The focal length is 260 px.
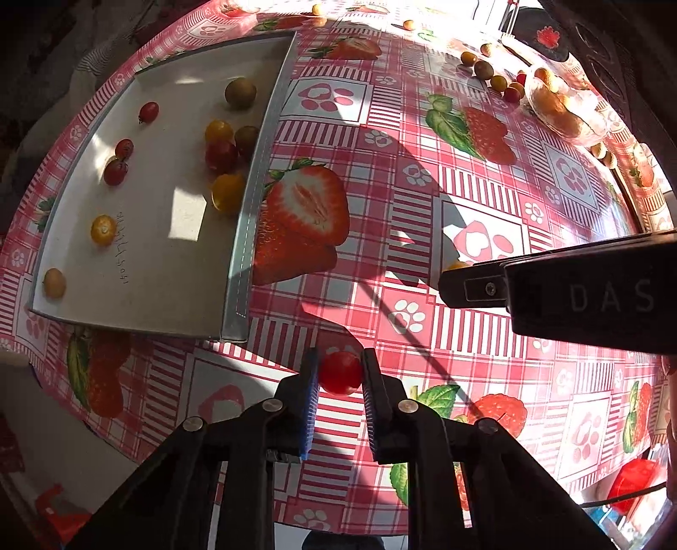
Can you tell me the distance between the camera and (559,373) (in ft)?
0.42

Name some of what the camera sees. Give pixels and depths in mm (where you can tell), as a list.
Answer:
- clear bowl [567, 114]
- red cherry tomato [341, 373]: 116 mm
- shallow white tray [178, 271]: 136 mm

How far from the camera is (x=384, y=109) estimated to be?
0.579 ft

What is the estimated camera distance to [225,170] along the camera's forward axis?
145 mm

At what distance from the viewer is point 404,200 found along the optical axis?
15.4cm

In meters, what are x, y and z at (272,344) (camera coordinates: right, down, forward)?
(-0.036, 0.029, 0.132)

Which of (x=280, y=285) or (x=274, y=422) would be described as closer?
(x=274, y=422)

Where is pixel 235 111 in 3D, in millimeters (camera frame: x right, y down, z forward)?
(-89, -148, 169)

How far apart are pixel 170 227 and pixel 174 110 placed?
0.487 ft

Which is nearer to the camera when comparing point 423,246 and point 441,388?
point 441,388

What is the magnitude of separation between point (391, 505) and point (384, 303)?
116 mm

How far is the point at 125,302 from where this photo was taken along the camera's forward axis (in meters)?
0.13

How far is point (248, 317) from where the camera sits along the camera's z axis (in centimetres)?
13.2

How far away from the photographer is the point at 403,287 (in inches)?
5.53

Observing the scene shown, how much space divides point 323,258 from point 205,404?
0.11 m

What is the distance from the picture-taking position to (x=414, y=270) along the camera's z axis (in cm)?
14.3

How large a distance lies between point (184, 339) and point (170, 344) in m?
0.01
